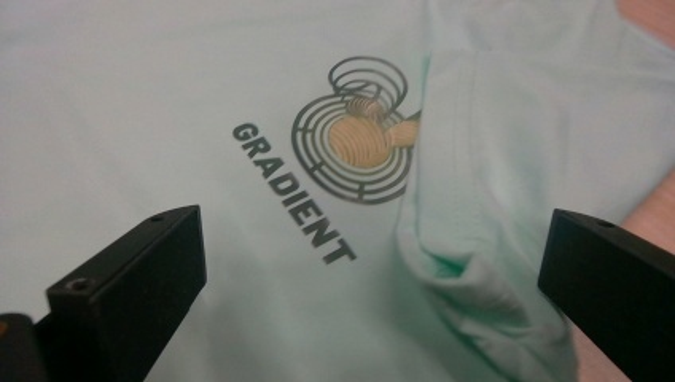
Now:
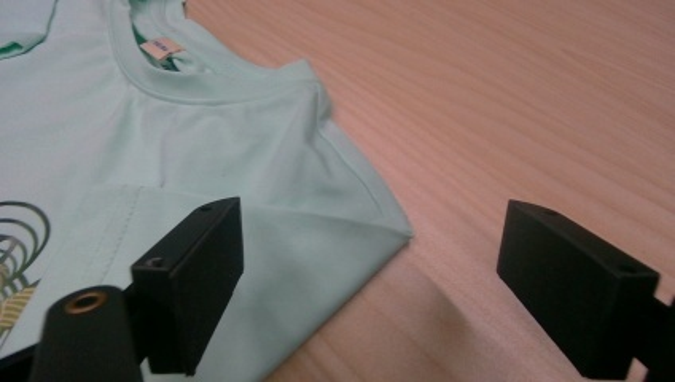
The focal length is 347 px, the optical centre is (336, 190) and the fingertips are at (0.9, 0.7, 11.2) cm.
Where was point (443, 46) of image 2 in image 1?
out of view
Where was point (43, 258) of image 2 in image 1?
[410, 99]
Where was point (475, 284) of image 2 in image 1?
out of view
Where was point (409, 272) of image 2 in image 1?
out of view
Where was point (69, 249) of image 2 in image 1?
[432, 92]
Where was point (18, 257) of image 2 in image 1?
[386, 98]
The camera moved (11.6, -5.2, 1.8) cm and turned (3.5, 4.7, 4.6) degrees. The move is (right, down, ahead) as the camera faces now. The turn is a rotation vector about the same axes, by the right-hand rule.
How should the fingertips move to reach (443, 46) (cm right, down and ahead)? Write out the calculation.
Match in image 1: out of view, so can't triangulate
Depth ≈ 19.1 cm
Right of the camera = (x - centre x) × depth / focal length = (443 - 336) × 19.1 / 347 = 5.9 cm
Down from the camera = (y - centre y) × depth / focal length = (46 - 190) × 19.1 / 347 = -7.9 cm
Offset = (right, down, depth) - fingertips = (5.9, -7.9, 19.1) - (0.9, 0.7, 11.2) = (5.0, -8.6, 7.9) cm
Is that point where the fingertips would close? no
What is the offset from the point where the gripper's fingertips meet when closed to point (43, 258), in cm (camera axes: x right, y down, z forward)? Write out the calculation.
Match in image 1: (410, 99)
Lens distortion: small
Without the rotation = (410, 99) rotated by (-3.5, -4.7, -4.6) degrees = (373, 118)
Disparity in x = 373 - 43 = 330 px
Pixels from centre = 373 - 336 = 37 px
Depth = (focal length × move right - pixels from centre × move ahead) / disparity = (347 × 11.6 - 37 × 1.8) / 330 = (4025.2 - 66.6) / 330 = 3958.6 / 330 = 12.0 cm
Right of the camera = (x - centre x) × depth / focal length = (43 - 336) × 12.0 / 347 = -10.1 cm
Down from the camera = (y - centre y) × depth / focal length = (258 - 190) × 12.0 / 347 = 2.4 cm
Offset = (right, down, depth) - fingertips = (-10.1, 2.4, 12.0) - (0.9, 0.7, 11.2) = (-11.0, 1.7, 0.8) cm
Is that point where the fingertips would close? no
